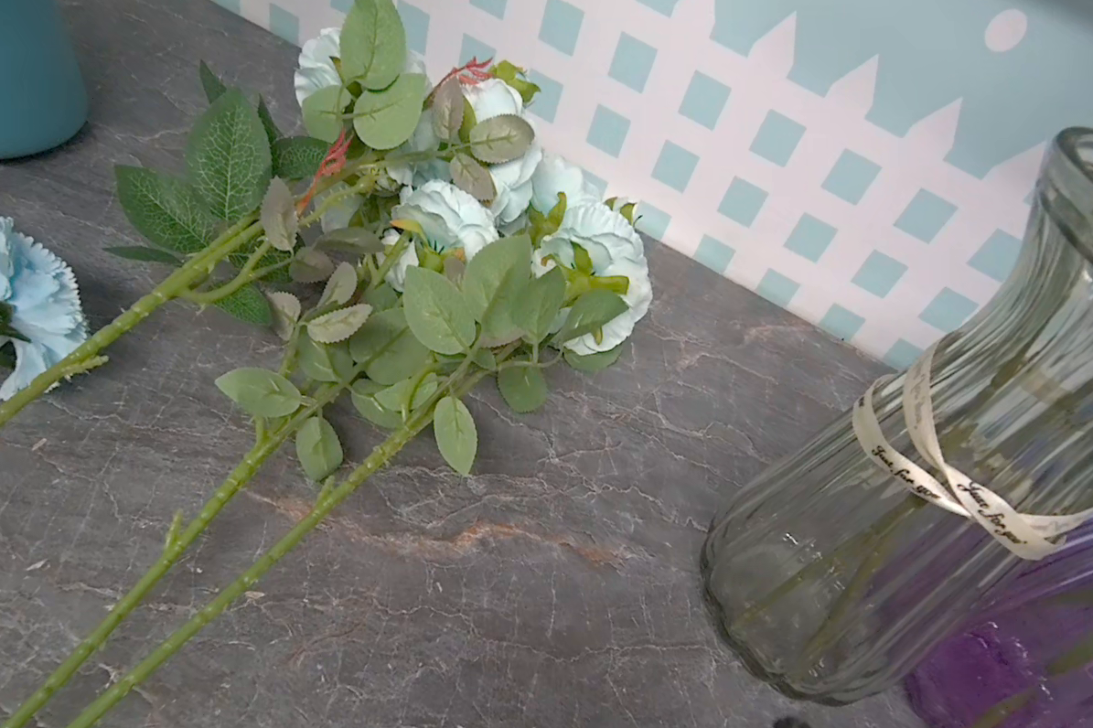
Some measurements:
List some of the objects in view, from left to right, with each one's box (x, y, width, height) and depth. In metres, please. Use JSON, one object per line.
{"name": "white artificial rose", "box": [294, 27, 131, 79], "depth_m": 0.326}
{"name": "white artificial rose", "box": [386, 180, 112, 111], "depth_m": 0.329}
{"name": "white artificial rose", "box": [463, 79, 79, 146], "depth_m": 0.351}
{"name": "white artificial rose", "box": [530, 151, 67, 63], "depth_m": 0.384}
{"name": "white artificial rose", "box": [539, 201, 114, 154], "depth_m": 0.344}

